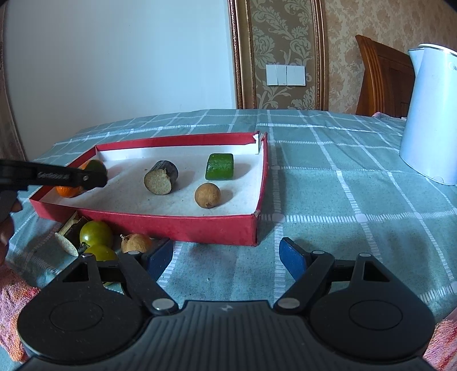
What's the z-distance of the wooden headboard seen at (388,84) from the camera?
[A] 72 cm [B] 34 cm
[A] 72 cm
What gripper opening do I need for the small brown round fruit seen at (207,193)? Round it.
3 cm
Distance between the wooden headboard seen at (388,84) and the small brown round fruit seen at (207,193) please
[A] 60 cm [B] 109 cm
[B] 109 cm
